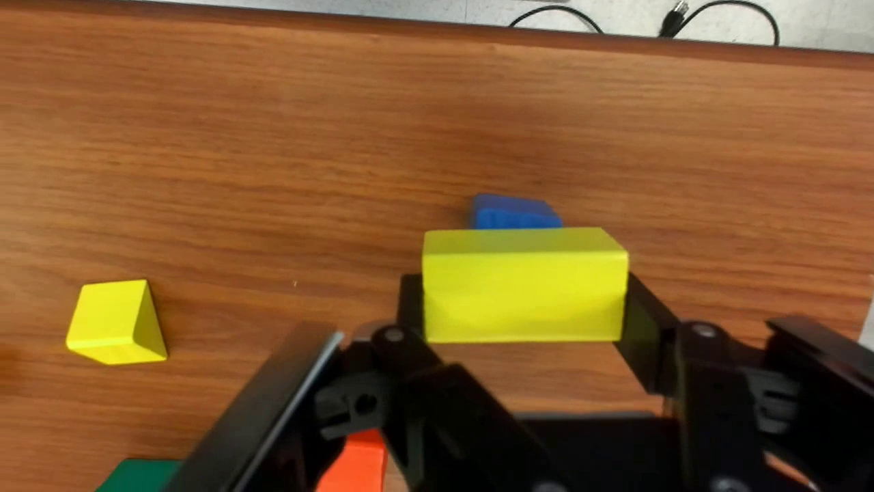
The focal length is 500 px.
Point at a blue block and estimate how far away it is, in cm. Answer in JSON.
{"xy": [515, 212], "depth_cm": 17.8}
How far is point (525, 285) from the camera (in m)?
0.144
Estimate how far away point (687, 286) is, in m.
0.211
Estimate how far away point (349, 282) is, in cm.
21.9
